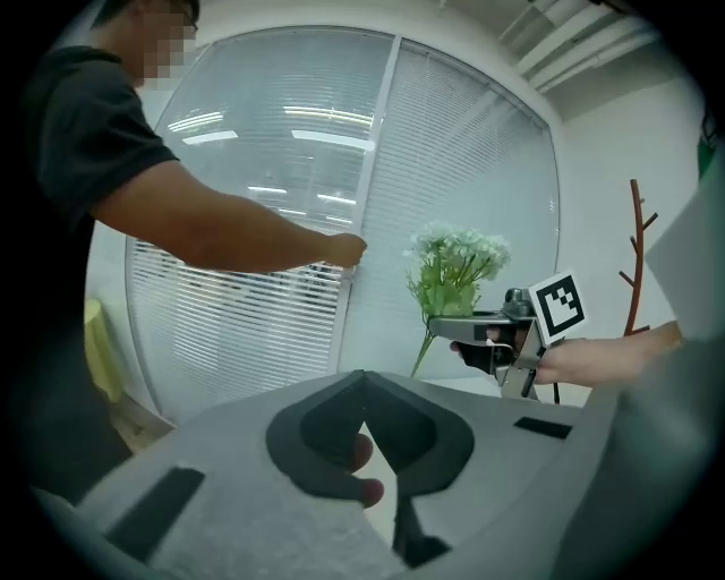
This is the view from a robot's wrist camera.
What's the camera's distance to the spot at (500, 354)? 7.2 inches
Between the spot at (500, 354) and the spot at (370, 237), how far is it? 18.0 inches
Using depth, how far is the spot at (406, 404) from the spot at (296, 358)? 23.3 inches
